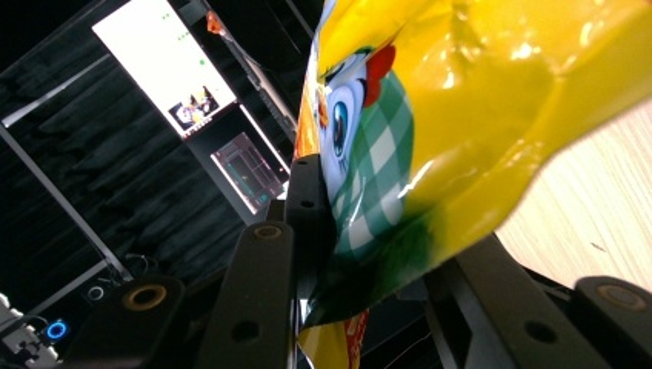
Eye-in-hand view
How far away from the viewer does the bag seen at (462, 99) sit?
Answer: ~54 millimetres
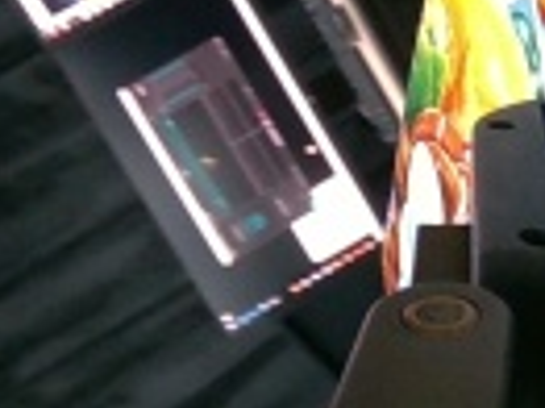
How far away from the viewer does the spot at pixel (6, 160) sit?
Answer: ~2654 millimetres
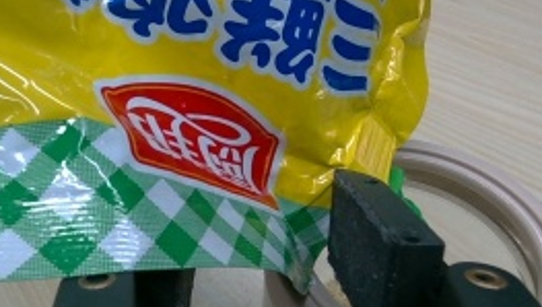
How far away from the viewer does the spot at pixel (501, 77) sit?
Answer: ~352 millimetres
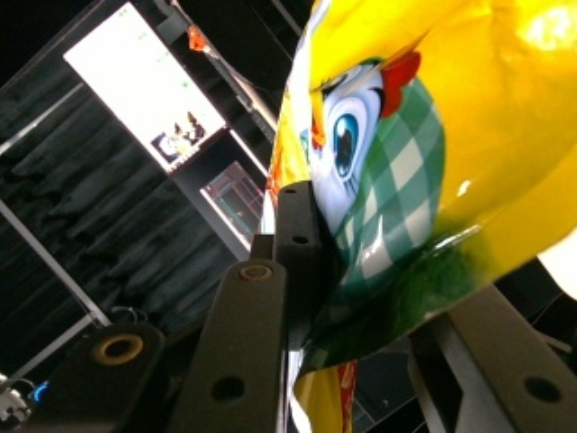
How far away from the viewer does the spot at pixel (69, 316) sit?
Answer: ~2557 millimetres
